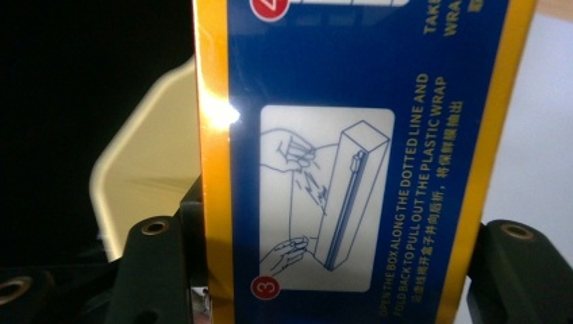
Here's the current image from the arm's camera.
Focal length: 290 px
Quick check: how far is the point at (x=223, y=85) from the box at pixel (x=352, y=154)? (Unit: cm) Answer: 3.1 cm
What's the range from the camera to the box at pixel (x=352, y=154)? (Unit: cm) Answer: 6.4 cm
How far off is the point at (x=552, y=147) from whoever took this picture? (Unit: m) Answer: 0.247 m
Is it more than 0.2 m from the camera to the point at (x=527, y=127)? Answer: Yes
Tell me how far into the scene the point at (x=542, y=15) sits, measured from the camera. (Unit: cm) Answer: 27.5 cm
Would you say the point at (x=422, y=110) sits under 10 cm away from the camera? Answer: Yes
